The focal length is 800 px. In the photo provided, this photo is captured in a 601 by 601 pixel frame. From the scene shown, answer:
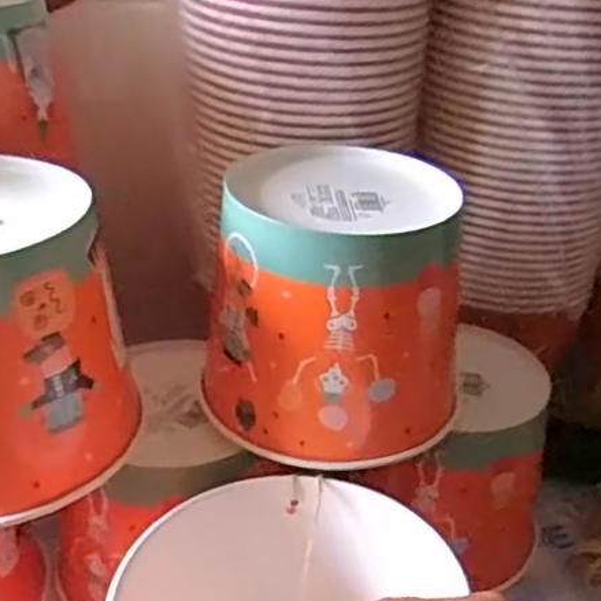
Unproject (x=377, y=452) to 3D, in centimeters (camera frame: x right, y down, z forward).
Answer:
(4.3, 8.5, 44.2)

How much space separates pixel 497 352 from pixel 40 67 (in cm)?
35.4

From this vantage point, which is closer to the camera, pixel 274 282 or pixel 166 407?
pixel 274 282

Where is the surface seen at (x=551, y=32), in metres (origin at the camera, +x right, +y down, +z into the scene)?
(0.159, -0.170, 0.502)

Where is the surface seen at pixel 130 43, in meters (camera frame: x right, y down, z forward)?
(-0.179, -0.274, 0.884)

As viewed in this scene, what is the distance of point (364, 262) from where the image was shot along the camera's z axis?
1.295 feet

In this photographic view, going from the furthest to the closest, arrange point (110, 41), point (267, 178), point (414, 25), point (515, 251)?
1. point (110, 41)
2. point (515, 251)
3. point (414, 25)
4. point (267, 178)

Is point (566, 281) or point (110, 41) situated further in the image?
point (110, 41)

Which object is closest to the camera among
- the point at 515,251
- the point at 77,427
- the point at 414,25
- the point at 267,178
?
the point at 77,427

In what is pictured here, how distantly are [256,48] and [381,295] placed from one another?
0.624ft

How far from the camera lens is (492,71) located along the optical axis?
524 millimetres

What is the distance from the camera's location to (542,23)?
19.72 inches

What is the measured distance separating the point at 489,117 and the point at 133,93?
0.485 meters

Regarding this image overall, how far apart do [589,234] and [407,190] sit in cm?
20.3

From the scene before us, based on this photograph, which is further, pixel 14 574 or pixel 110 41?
pixel 110 41

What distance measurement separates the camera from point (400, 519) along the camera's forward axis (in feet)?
1.357

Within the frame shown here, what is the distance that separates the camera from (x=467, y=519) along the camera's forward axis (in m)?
0.498

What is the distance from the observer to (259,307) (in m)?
0.421

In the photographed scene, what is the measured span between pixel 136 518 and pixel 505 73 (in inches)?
14.19

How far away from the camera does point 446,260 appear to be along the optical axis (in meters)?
0.431

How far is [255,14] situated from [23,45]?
13.7 centimetres

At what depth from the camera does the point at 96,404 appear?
0.416m

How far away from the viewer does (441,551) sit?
0.396 meters
